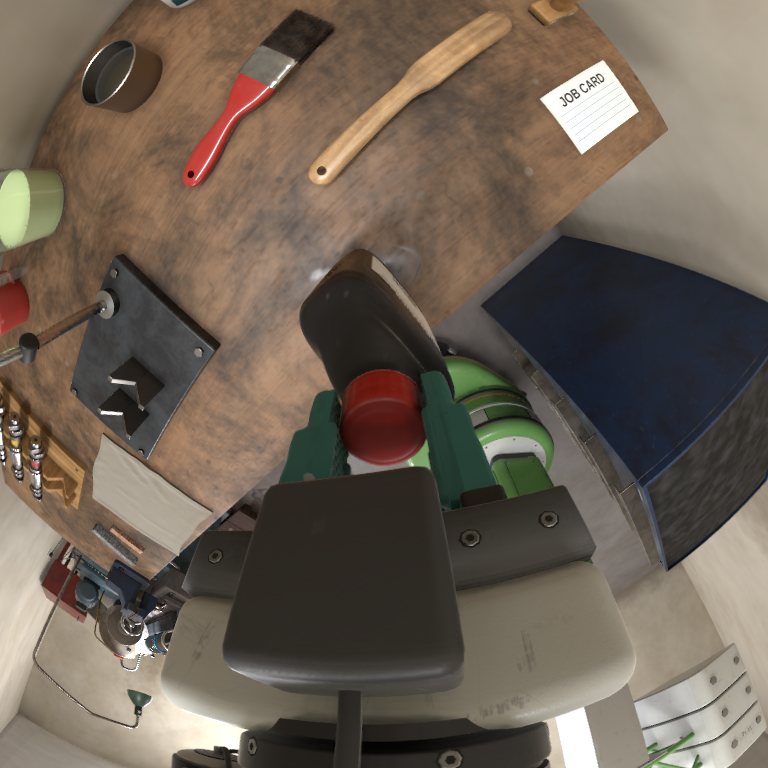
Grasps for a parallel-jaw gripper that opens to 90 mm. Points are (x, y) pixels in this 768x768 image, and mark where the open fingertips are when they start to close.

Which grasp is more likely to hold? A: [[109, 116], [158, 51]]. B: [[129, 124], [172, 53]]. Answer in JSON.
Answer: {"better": "A", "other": "slips"}

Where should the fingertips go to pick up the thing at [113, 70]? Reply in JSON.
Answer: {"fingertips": [[109, 114], [151, 46]]}

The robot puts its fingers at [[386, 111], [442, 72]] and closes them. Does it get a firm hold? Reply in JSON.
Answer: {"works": false, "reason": "too_narrow"}

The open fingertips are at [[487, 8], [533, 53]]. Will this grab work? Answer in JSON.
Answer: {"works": false, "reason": "slips"}

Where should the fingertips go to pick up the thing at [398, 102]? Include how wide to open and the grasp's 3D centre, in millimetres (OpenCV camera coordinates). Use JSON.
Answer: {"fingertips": [[394, 74], [434, 106]], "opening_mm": 51, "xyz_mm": [29, -277, 223]}

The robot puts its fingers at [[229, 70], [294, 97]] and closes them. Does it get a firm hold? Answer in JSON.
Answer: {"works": true}

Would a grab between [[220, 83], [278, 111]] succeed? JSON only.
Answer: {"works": true}

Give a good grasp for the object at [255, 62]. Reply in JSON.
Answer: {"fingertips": [[225, 86], [275, 108]]}

